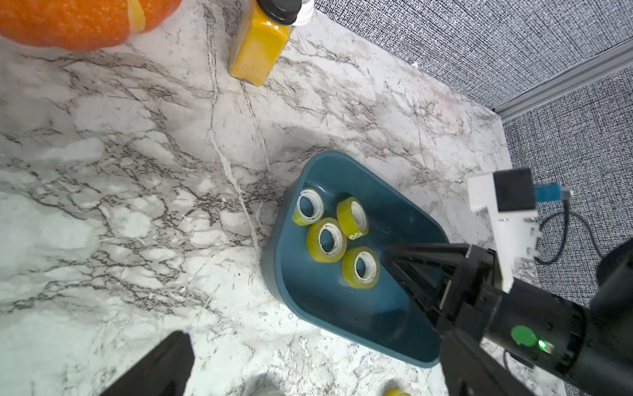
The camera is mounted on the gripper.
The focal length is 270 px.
Is point (199, 117) further back in the scene than point (535, 266)? Write 1 for yes and 0 for no.
=> 0
Is point (16, 291) further back in the scene than point (615, 190)? Write 1 for yes and 0 for no.
=> 0
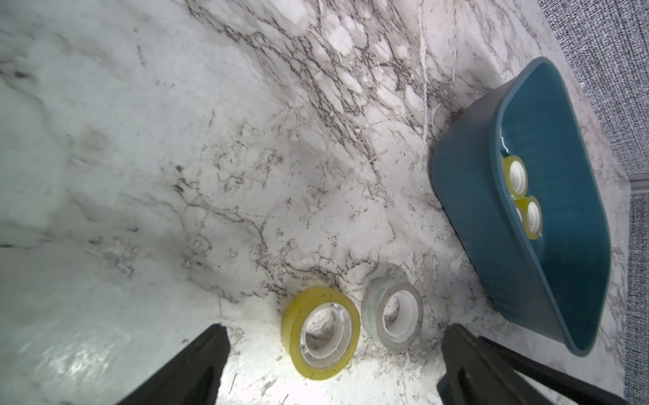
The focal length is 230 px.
Is point (64, 74) further back in the scene than point (385, 182)? Write 1 for yes and 0 for no.
=> 0
Is point (384, 286) further back in the scene than point (571, 98)? Write 1 for yes and 0 for no.
=> 0
